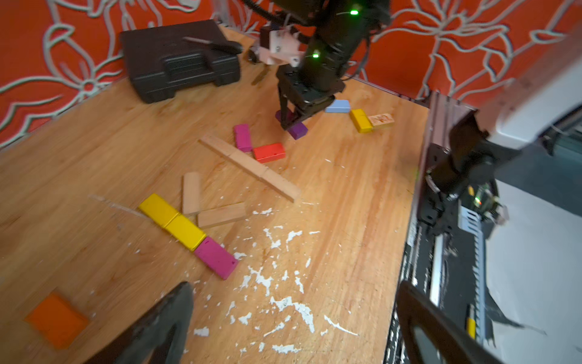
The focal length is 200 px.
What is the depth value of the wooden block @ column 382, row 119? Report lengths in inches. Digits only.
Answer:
19.4
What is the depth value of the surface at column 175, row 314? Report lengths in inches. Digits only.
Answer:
3.2
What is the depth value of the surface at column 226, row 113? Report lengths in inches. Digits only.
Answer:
18.6
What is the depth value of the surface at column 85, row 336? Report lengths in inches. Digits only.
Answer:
9.9
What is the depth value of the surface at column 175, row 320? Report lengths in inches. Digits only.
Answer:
3.3
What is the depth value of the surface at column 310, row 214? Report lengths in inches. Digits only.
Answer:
14.4
